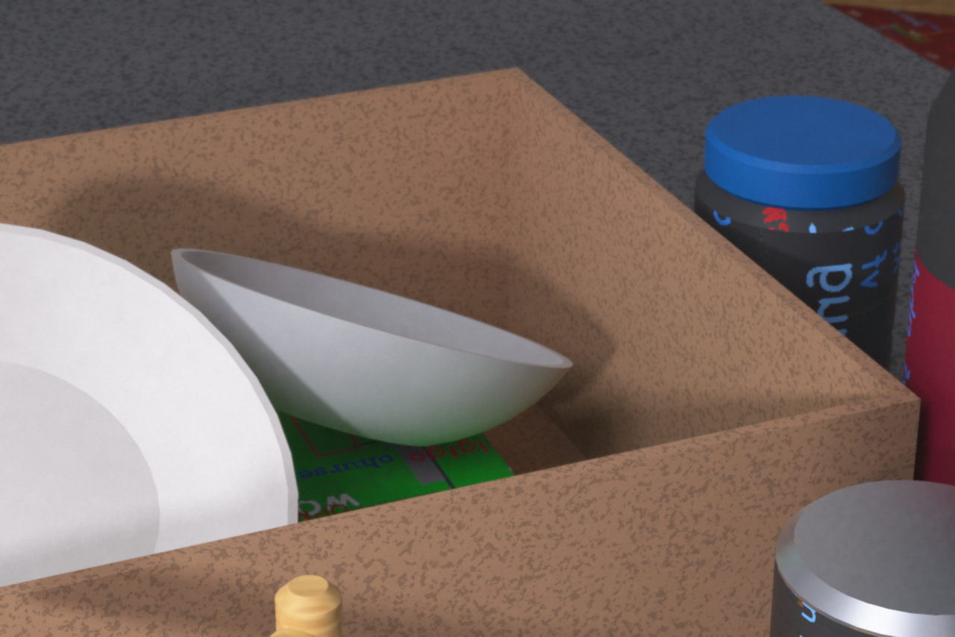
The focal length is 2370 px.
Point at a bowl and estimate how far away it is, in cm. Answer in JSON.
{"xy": [362, 359], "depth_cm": 68.3}
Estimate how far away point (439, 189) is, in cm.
82.9
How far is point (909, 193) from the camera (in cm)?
102.6
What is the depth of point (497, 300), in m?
0.858
